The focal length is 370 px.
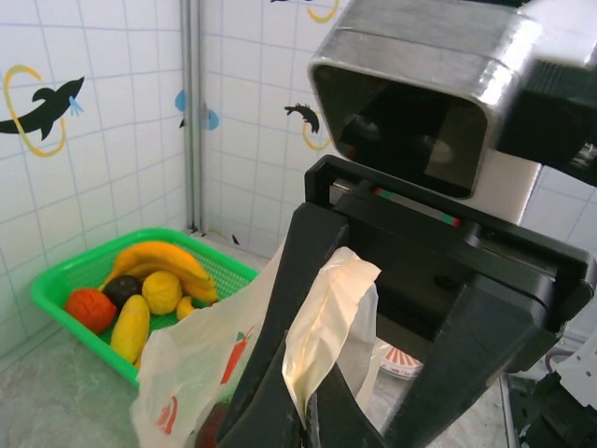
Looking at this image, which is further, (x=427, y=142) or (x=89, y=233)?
(x=89, y=233)

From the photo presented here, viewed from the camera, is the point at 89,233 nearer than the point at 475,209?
No

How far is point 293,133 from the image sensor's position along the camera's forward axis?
779mm

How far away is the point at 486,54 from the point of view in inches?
2.66

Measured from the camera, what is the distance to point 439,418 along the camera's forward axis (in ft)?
0.30

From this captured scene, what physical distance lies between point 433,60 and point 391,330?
0.11 metres

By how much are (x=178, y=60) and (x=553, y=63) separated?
2.656 ft

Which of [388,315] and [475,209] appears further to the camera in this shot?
[388,315]

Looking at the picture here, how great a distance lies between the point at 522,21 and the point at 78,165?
67.6 centimetres

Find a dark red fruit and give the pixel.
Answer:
[212, 425]

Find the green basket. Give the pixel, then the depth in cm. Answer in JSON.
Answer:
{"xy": [56, 292], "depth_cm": 57.0}

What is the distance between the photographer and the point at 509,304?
10.0cm

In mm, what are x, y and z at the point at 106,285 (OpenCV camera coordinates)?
(-328, 102, 625)

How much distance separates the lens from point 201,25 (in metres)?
0.74

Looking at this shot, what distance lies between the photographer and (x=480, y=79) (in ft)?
0.22

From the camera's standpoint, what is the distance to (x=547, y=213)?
66.7 centimetres

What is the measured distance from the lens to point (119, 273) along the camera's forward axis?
2.133 ft

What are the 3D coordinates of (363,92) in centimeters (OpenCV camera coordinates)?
(1.7, -3.3, 9.1)

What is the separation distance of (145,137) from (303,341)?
2.454ft
